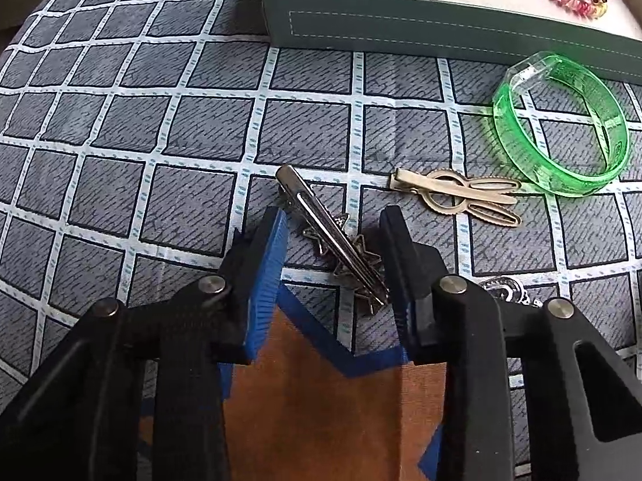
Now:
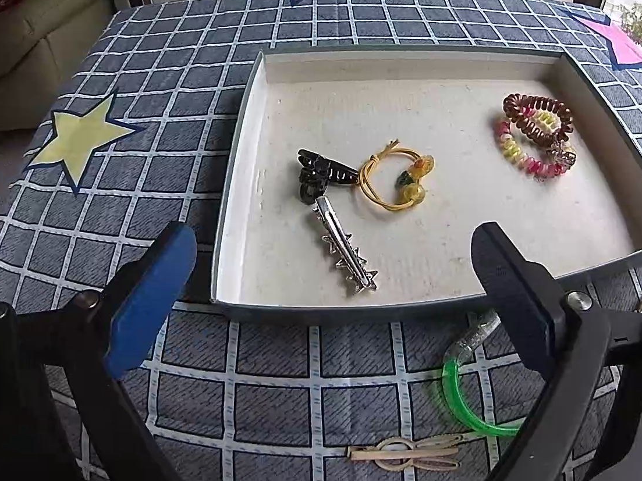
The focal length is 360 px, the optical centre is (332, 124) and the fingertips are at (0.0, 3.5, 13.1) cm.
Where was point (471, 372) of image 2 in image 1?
[522, 117]
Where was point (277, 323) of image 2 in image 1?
[320, 47]
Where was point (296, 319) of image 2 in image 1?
[340, 43]
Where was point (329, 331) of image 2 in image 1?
[374, 57]
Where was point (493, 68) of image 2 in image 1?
out of view
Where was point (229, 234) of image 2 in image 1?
out of view
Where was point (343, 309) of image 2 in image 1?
out of view
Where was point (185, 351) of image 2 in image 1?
[215, 75]
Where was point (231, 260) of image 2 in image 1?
out of view
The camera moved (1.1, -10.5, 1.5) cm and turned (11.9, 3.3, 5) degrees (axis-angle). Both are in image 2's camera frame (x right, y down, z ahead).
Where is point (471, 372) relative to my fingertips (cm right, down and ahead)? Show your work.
Match in image 1: (522, 117)
Lens distortion: too large to triangulate
Estimated depth: about 14.2 cm
Right of the camera: about 7.1 cm
Down from the camera: about 12.7 cm
Offset = (right, down, depth) - fingertips = (7.1, 12.7, 14.2) - (0.0, 3.5, 13.1) = (7.1, 9.2, 1.1) cm
Is that point where the fingertips would close? no
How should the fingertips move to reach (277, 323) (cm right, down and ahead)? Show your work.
Match in image 1: (320, 47)
Lens distortion: too large to triangulate
Estimated depth: about 15.9 cm
Right of the camera: about -2.8 cm
Down from the camera: about 9.9 cm
Offset = (right, down, depth) - fingertips = (-2.8, 9.9, 15.9) - (0.0, 3.5, 13.1) = (-2.8, 6.4, 2.8) cm
Is that point where the fingertips would close? no
